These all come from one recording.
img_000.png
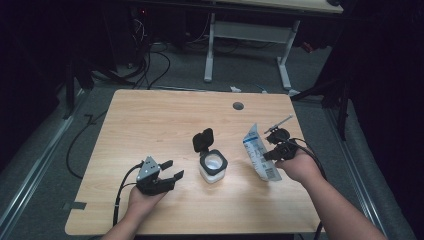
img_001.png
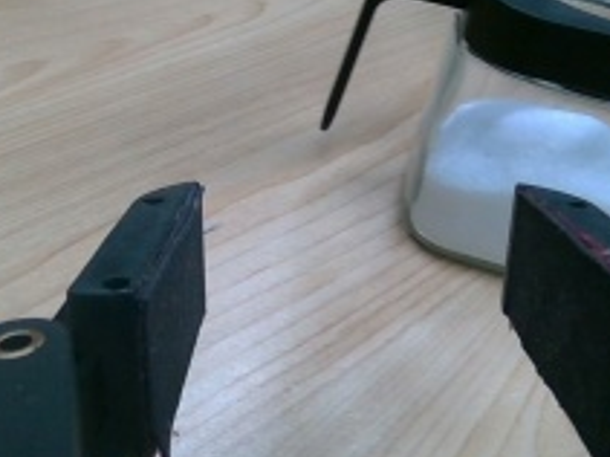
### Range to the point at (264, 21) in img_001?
Its depth is about 297 mm.

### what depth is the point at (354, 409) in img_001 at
Depth: 155 mm.

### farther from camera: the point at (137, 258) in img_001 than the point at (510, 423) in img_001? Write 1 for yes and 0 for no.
0

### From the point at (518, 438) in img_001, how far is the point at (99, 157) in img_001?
152 mm

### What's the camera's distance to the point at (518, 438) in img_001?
It's about 156 mm away.

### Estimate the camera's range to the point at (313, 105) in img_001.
Maybe 250 mm.

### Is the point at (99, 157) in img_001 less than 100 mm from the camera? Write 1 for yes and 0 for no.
0

